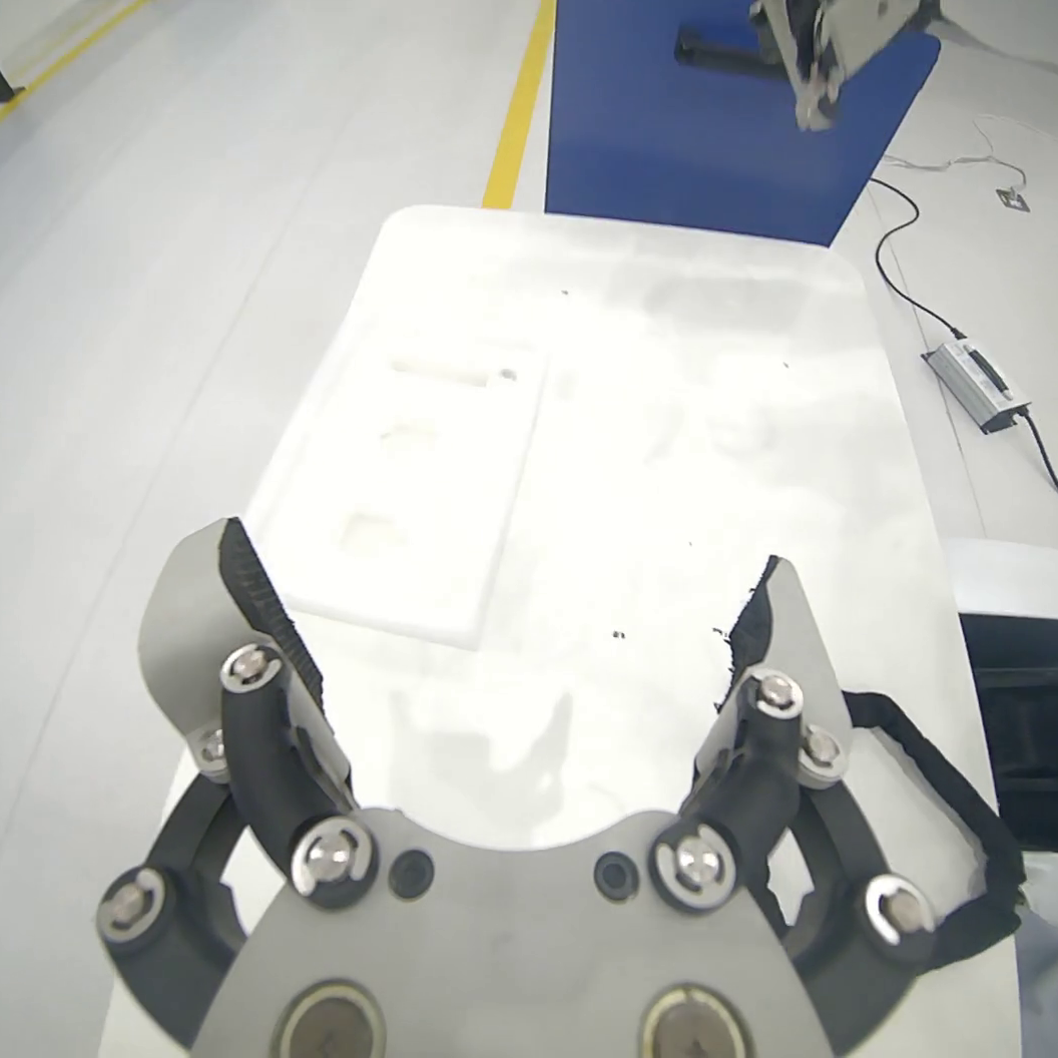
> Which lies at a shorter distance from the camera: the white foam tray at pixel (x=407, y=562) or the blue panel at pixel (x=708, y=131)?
The white foam tray is nearer.
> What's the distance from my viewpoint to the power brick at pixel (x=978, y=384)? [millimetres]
1216 millimetres, roughly.
